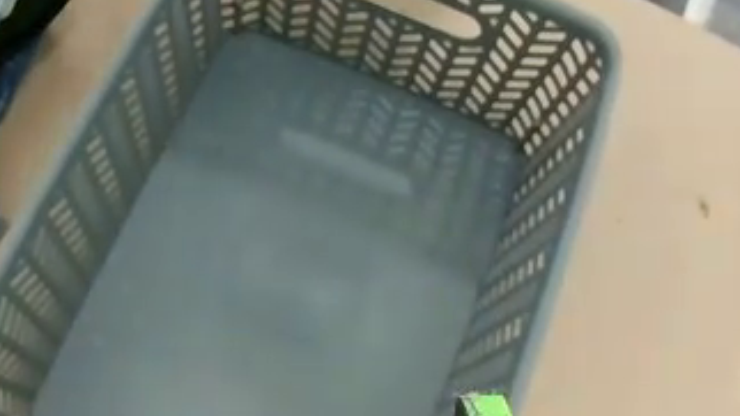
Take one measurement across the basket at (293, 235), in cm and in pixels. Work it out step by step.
True size: about 21.7 cm
Edges: (65, 152), (533, 345)
Size in the image = sqrt((533 - 65)^2 + (345 - 152)^2) = 506 px
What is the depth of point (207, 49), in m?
0.488
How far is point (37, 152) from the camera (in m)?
0.486
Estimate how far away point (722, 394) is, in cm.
44.9
